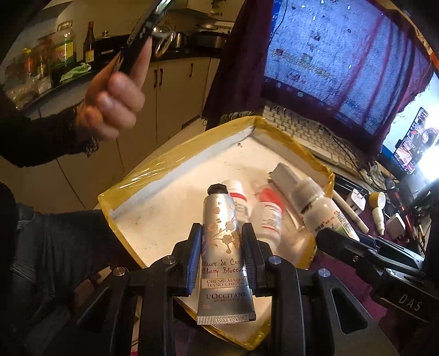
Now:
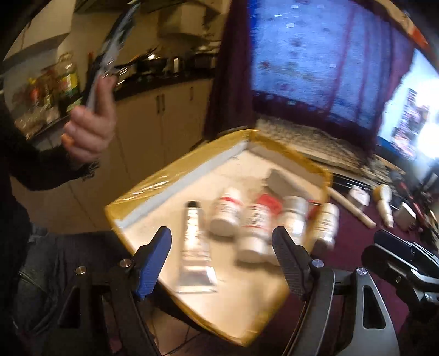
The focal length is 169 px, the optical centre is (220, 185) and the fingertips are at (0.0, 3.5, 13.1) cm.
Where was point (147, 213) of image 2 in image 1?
[142, 202]
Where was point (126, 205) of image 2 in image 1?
[121, 193]
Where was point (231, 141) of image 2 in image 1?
[237, 127]
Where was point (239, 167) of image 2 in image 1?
[242, 155]
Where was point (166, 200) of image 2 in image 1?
[162, 189]
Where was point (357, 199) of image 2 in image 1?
[355, 203]
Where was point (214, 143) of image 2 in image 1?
[219, 127]
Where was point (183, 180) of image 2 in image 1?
[183, 167]
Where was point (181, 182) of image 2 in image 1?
[181, 169]
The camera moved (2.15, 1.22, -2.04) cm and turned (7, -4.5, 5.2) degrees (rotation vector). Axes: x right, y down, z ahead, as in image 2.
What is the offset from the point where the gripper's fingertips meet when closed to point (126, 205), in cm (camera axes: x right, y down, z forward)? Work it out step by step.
In image 1: (121, 193)
Lens distortion: significant, but it mostly cancels in the depth
Corrected for the turn = (121, 193) rotated by (-7, 4.5, -5.2) degrees = (139, 221)
Parallax in y = 221 − 205 = 16 px
Pixels from centre = 221 − 185 = 36 px
Depth = (focal length × move down − pixels from centre × move ahead) / parallax = (169 × 1.22 − 36 × (-2.04)) / 16 = (206.18 − (-73.44)) / 16 = 279.62 / 16 = 17.5 cm
Right of the camera ≈ -11.0 cm
Down from the camera ≈ 2.3 cm
Offset = (right, down, depth) − fingertips = (-11.0, 2.3, 17.5) − (0.0, 3.5, 13.1) = (-11.0, -1.2, 4.4) cm
Between the fingers? no
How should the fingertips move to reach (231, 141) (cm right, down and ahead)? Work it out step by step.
In image 1: (237, 127)
Lens distortion: small
Corrected for the turn = (237, 127) rotated by (-7, 4.5, -5.2) degrees = (245, 147)
Parallax in x = 245 − 231 = 14 px
Pixels from centre = 245 − 220 = 25 px
Depth = (focal length × move right − pixels from centre × move ahead) / parallax = (169 × 2.15 − 25 × (-2.04)) / 14 = (363.35 − (-51)) / 14 = 414.35 / 14 = 29.6 cm
Right of the camera ≈ 2.1 cm
Down from the camera ≈ -7.9 cm
Offset = (right, down, depth) − fingertips = (2.1, -7.9, 29.6) − (0.0, 3.5, 13.1) = (2.1, -11.4, 16.5) cm
Between the fingers? no
